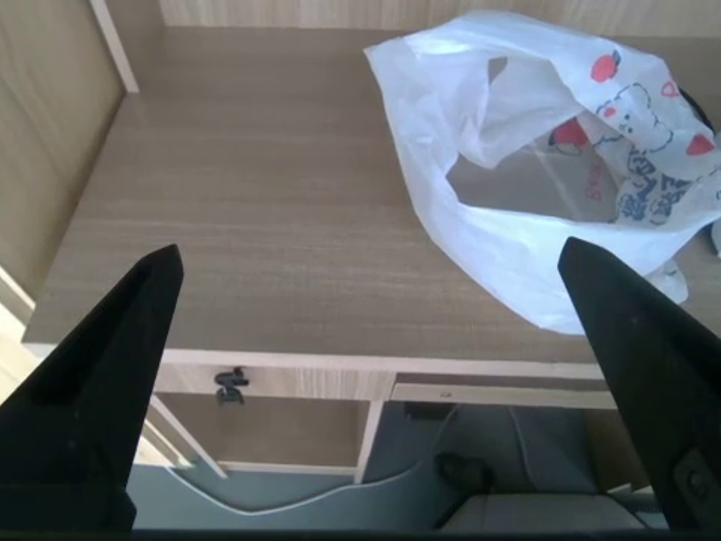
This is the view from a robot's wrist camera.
**Is the distance from the camera to the bag at x=549, y=166 greater than the distance to pixel x=60, y=293?**
yes

**If you stretched a string from pixel x=380, y=65 straight to the bag at x=549, y=166, how long would it be? Answer in m.**
0.244 m

**What distance is there between pixel x=266, y=65 and pixel x=509, y=242? Answer in m.**
0.415 m

